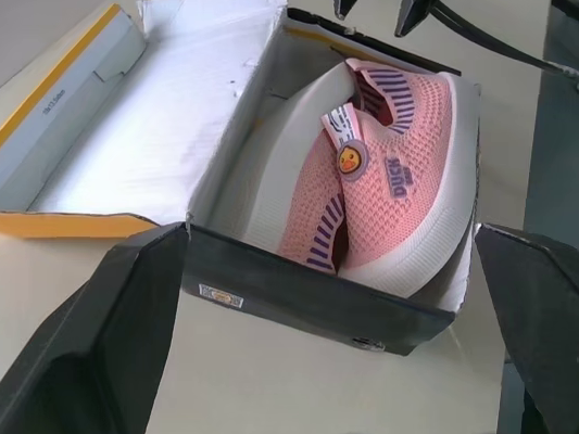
Not the pixel distance, the real one: how far is the point at x=304, y=156 from the point at x=433, y=83 in inches?
Answer:
3.6 in.
Compute the depth of the point at x=372, y=119 in camera coordinates. I need it in inches.
Answer:
9.4 in.
Let me know the depth of the point at x=279, y=5. I need it in inches.
Answer:
10.6 in.
Estimate the camera's range to the point at x=420, y=3. I need it in inches.
Answer:
8.5 in.
Could you estimate how far the point at x=304, y=156 is from the camera in inches?
Answer:
9.2 in.
Do you think the point at x=402, y=372 or the point at x=482, y=230 is closer to the camera?
Answer:
The point at x=482, y=230.
